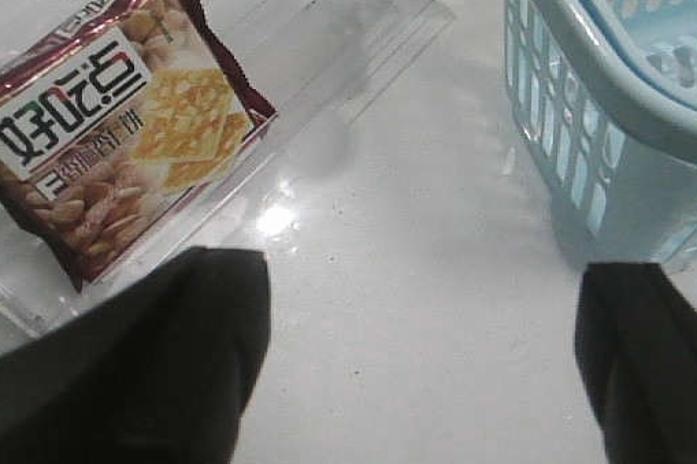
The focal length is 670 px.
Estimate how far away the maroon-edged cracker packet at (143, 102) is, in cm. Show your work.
Real span ~ 13.6 cm
Edges: (5, 204), (222, 45)
Apparent span = sqrt((222 - 5)**2 + (204 - 45)**2) = 269 px
Distance from the camera = focal length * real span / apparent span = 670 * 13.6 / 269 = 33.9 cm
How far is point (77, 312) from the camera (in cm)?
36.6
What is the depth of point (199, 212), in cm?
40.5
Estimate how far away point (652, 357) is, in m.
0.085
